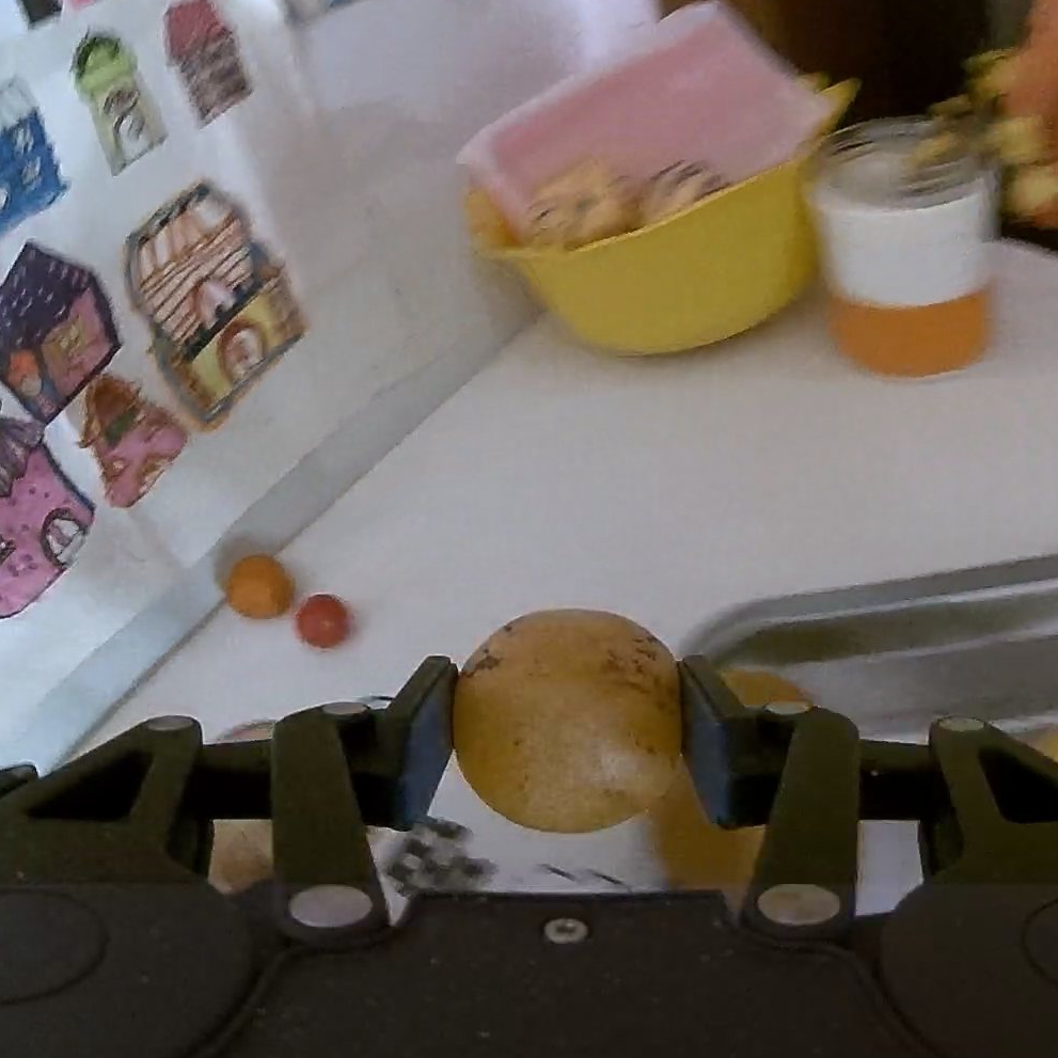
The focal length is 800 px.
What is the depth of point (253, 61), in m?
0.33
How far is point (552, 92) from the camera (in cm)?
39.0
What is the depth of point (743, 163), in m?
0.36
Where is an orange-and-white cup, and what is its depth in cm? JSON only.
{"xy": [904, 222], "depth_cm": 29.9}
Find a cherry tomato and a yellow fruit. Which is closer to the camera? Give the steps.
Cherry tomato: pixel (322, 617), depth ≈ 33.5 cm
Yellow fruit: pixel (566, 714), depth ≈ 12.4 cm
Compare the depths: 12.4 < 33.5
Closer: yellow fruit
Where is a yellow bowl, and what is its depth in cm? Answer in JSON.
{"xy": [691, 280], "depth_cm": 36.7}
